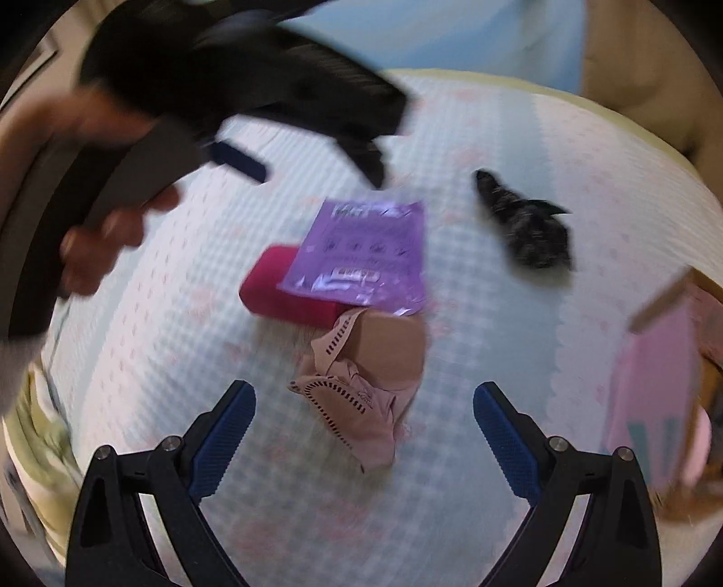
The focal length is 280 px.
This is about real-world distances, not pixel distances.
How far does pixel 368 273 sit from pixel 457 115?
0.322m

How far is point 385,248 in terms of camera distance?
228mm

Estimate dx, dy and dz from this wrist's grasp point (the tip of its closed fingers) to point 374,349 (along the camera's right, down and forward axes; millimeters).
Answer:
(8, -7, 65)

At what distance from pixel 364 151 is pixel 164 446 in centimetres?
13.6

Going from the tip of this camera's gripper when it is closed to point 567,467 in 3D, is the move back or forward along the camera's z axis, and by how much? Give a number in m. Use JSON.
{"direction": "back", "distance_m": 0.077}

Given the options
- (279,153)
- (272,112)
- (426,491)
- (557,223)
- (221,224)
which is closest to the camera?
(272,112)

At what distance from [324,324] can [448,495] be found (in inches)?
6.46

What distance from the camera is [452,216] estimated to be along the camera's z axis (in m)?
0.257

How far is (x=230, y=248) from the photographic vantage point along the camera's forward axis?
314 millimetres

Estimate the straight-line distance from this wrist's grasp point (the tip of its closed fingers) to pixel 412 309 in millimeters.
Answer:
77

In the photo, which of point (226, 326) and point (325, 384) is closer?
point (325, 384)

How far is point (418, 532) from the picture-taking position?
153mm

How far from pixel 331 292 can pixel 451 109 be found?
370mm

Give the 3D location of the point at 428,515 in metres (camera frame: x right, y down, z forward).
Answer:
(0.050, 0.153, 0.158)

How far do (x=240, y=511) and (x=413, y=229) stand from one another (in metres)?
0.308

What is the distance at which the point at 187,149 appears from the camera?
0.084m

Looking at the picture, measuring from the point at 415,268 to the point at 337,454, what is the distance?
158 millimetres

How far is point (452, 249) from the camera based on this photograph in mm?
243

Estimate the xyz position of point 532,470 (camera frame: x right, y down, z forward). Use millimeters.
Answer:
(50, 47, 59)

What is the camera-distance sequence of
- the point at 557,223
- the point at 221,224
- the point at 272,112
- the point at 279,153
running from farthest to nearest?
the point at 279,153 > the point at 221,224 > the point at 557,223 > the point at 272,112

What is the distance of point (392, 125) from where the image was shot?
8.6cm

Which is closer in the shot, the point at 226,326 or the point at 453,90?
the point at 226,326

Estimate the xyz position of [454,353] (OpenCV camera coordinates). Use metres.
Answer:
(0.073, 0.036, 0.206)

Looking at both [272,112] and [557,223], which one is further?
[557,223]

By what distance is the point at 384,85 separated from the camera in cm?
7.6

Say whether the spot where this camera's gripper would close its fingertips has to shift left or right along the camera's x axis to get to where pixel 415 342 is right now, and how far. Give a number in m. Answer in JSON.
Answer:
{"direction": "right", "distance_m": 0.037}

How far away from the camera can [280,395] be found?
223 millimetres
